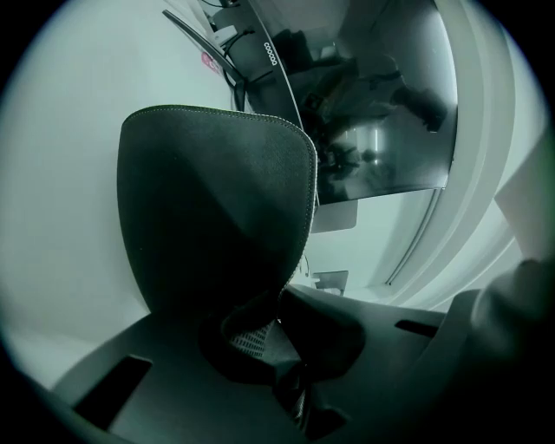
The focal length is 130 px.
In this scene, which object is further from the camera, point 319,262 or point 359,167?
point 319,262

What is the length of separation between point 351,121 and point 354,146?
0.154 ft

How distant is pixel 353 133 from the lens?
0.630ft

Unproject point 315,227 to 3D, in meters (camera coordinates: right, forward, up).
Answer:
(0.160, 0.549, -0.030)

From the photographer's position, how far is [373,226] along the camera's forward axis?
0.895 m

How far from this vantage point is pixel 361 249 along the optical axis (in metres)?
1.092

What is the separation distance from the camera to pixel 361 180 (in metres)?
0.251

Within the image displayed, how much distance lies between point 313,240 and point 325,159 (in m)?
0.891

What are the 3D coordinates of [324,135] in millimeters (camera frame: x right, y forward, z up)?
(85, 206, 153)

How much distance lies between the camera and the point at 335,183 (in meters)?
0.267

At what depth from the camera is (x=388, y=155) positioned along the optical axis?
0.657ft

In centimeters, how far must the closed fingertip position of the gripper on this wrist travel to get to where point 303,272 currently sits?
59.3

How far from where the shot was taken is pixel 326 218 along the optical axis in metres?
0.503

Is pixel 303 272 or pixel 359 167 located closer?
pixel 359 167

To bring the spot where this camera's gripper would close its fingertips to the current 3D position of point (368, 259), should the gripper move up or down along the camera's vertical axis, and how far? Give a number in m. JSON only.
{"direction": "down", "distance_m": 0.365}

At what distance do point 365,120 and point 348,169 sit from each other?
0.100m

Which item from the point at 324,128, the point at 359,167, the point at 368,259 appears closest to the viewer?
the point at 324,128

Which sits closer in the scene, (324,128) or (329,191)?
(324,128)

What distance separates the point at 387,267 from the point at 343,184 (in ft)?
5.733

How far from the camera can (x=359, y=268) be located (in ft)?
4.383

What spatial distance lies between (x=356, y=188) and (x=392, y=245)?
1.253 meters

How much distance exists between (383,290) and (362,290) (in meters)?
0.353

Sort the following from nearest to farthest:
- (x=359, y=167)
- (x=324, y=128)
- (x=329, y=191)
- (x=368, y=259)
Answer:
(x=324, y=128), (x=359, y=167), (x=329, y=191), (x=368, y=259)

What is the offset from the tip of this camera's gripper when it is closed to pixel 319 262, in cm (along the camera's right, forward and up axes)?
(42.1, 117.3, -37.7)

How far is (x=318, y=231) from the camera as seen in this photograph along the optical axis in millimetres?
562

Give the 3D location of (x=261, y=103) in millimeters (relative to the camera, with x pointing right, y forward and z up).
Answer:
(-37, 243, 270)
